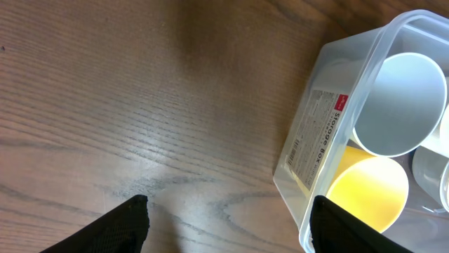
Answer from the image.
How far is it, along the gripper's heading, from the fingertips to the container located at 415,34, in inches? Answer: approx. 3.9 in
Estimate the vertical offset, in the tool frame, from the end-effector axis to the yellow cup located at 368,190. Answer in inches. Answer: 2.7 in down
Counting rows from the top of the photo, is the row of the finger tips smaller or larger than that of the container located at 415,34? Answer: larger
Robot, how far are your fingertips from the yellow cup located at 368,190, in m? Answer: approx. 0.171 m
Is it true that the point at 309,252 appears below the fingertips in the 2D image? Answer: yes
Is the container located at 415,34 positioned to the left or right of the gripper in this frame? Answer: right
